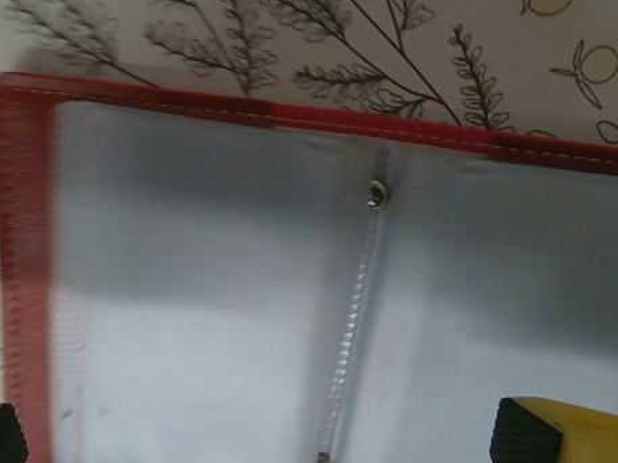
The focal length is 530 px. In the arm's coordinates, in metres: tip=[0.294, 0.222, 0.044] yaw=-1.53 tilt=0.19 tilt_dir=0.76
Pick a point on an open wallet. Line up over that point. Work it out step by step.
Open wallet: at (209, 307)
Where the gripper would land: (271, 351)
Offset right in the picture ≈ -0.014 m
Offset up in the picture ≈ 0.011 m
Picture right, in the arm's axes = (cos(yaw), sin(yaw)) = (cos(-1.53), sin(-1.53)) = (0.041, -0.999)
Picture up, in the arm's axes = (-sin(yaw), cos(yaw)) = (0.999, 0.041)
Move = offset right * picture right + offset up * picture up = -0.014 * (0.041, -0.999) + 0.011 * (0.999, 0.041) = (0.010, 0.014) m
Goal = tip + move = (0.294, 0.222) + (0.010, 0.014) = (0.304, 0.236) m
Length of the move = sqrt(0.010^2 + 0.014^2) = 0.017 m
Lined up before moving (within 0.02 m)? 0.017 < 0.02, so yes
